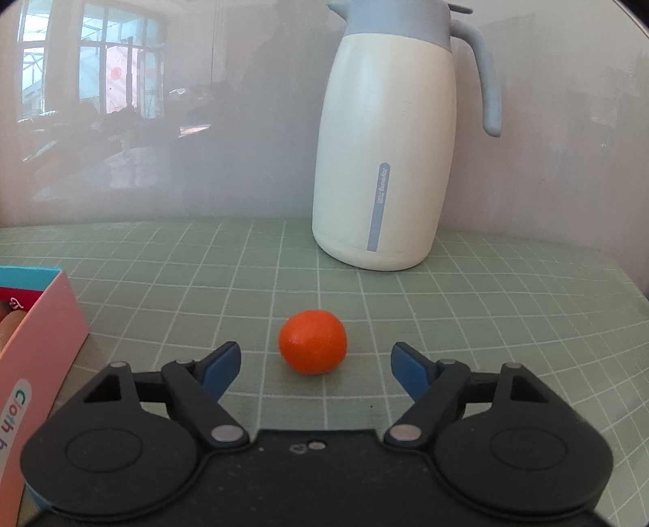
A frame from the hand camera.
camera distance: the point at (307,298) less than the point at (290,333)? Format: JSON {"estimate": false}
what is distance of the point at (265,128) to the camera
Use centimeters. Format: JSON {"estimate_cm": 32.0}
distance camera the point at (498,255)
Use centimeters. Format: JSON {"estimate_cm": 32.0}
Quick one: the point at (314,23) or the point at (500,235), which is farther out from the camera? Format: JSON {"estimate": "point at (500,235)"}
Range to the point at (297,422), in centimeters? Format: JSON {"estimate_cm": 14.9}
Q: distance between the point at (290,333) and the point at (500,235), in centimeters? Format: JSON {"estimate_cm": 35.2}
